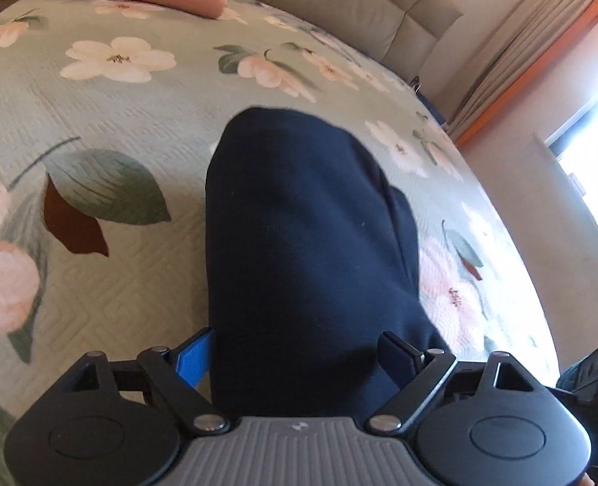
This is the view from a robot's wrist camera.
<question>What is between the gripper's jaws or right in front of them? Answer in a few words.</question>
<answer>A dark navy piece of fabric</answer>
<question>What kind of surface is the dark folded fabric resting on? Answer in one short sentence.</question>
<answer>It is resting on a bed with a floral cover.</answer>
<question>I need to know which is nearer the camera, the floral green bedspread seen at [99, 110] or the dark navy garment seen at [301, 226]. Answer in a sentence.</question>
<answer>The closer one is the dark navy garment.</answer>
<question>Estimate the distance between the camera and the padded beige headboard seen at [361, 20]. I need it in meters. Answer in a sentence.</question>
<answer>It's roughly 1.150 m from the lens.</answer>
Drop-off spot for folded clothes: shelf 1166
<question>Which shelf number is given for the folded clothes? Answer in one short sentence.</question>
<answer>The folded clothes should go on shelf 1166.</answer>
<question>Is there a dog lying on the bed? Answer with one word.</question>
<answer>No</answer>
